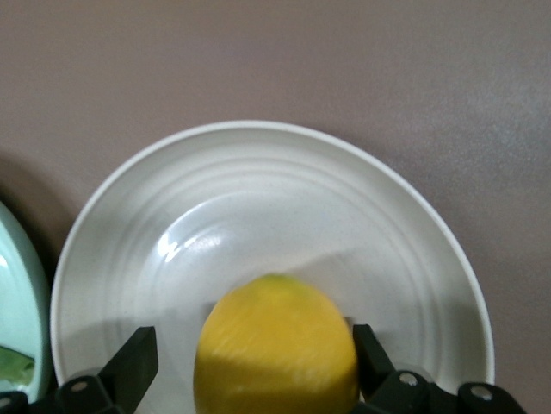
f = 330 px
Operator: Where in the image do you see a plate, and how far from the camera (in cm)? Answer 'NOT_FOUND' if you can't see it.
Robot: column 259, row 197, 16.1 centimeters
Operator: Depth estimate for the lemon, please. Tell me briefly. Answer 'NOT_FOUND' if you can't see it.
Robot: Estimated at 12.3 centimeters.
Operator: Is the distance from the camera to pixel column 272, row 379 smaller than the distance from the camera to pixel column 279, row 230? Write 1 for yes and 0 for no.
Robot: 1
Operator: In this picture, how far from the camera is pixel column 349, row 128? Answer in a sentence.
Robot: The camera is 15.4 centimeters from pixel column 349, row 128.
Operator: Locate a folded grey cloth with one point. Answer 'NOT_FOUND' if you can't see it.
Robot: NOT_FOUND
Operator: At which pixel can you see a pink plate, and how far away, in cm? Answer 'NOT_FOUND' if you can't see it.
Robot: NOT_FOUND
